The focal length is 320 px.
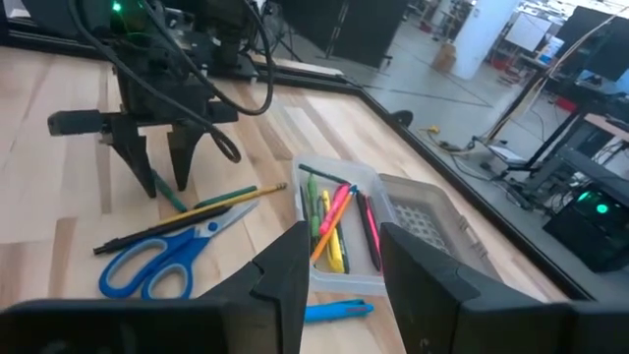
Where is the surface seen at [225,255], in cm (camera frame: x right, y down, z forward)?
(-9.4, 8.0, 33.4)

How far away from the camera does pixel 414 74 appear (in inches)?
199.08

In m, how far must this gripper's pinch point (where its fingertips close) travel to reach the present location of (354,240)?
0.31

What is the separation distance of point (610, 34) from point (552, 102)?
106.2cm

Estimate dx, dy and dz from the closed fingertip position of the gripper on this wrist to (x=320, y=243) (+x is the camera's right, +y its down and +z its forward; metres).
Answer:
(-0.004, 0.056, 0.260)

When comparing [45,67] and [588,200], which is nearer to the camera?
[45,67]

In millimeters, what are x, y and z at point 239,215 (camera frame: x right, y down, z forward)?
(-91, 44, 382)

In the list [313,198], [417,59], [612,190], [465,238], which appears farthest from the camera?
[417,59]

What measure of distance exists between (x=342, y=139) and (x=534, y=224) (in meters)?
2.73

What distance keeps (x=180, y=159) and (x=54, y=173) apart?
0.13 meters

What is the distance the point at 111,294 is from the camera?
10.09 inches

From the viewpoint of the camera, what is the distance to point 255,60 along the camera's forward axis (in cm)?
74.6

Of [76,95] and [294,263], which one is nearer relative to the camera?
[294,263]

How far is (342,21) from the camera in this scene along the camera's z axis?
4.16 m

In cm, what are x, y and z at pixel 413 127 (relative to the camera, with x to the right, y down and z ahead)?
(103.4, -54.4, 336.7)

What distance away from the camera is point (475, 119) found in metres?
4.30

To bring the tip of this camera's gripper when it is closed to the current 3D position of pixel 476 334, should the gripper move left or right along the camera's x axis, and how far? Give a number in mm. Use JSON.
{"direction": "right", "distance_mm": 17}

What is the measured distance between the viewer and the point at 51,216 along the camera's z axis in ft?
0.99

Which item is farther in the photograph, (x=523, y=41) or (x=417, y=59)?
(x=417, y=59)

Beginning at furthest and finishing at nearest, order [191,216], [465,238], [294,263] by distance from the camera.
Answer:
1. [465,238]
2. [191,216]
3. [294,263]

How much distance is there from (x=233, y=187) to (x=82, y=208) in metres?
0.16

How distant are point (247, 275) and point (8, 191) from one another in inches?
14.59

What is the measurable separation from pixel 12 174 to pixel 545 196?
143.07 inches

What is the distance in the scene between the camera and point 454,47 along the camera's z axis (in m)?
5.16

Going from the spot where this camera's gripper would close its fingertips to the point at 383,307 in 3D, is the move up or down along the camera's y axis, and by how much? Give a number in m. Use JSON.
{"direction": "down", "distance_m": 0.123}

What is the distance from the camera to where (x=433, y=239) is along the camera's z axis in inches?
18.65

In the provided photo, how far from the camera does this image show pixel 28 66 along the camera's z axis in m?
0.47
